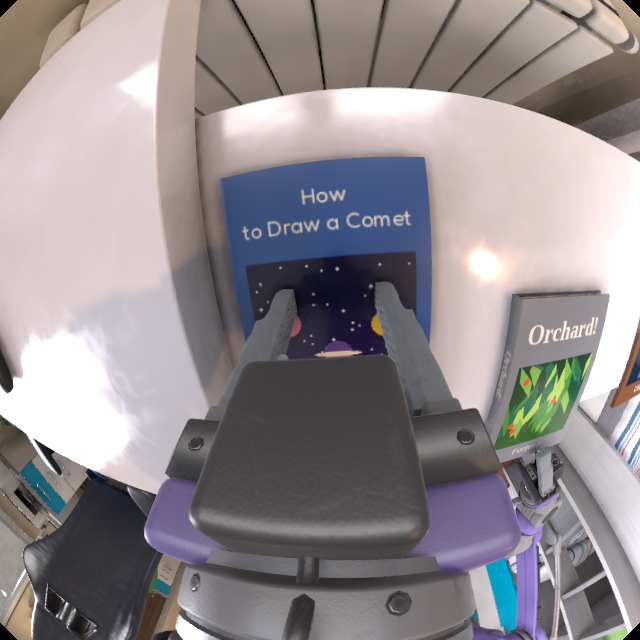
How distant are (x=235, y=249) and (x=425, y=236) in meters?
0.12

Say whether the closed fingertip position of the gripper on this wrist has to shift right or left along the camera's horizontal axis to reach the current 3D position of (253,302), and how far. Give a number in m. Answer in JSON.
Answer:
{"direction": "left", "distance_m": 0.054}

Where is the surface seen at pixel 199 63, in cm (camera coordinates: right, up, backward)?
(-16.5, 35.2, -21.5)

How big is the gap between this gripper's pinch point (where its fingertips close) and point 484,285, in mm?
115

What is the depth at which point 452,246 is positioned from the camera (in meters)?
0.17

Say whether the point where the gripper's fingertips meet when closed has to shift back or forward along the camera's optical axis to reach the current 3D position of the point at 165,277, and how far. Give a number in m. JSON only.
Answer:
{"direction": "back", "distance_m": 0.035}

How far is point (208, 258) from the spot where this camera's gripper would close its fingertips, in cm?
9.8

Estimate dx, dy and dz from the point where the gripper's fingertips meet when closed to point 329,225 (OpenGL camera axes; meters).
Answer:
(-0.004, 0.043, 0.014)

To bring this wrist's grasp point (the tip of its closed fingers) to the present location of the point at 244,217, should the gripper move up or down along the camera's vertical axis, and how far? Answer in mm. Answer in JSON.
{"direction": "up", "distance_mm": 51}

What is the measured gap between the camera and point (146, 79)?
0.291ft

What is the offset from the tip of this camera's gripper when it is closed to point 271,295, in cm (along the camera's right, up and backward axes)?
(-4.1, 0.2, -0.4)

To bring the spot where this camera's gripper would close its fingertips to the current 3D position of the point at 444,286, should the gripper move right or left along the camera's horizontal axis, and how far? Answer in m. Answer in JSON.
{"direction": "right", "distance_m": 0.080}

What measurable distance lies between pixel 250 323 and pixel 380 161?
0.14 meters

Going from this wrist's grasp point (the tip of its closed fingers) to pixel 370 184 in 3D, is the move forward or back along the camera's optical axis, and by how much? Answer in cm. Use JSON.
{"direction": "back", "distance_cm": 2.5}

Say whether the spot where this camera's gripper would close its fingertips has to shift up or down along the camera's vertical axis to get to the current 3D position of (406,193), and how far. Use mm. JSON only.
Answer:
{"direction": "up", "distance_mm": 62}

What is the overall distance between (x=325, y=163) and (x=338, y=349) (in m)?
0.12

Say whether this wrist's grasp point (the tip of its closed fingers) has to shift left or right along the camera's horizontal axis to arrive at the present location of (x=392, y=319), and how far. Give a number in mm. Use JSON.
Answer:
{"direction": "right", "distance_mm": 24}

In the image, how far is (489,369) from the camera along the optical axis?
0.20 meters

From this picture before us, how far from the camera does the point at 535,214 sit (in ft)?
0.49

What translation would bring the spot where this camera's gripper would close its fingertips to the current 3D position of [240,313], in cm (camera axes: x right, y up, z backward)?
(-6.4, -1.0, -1.0)
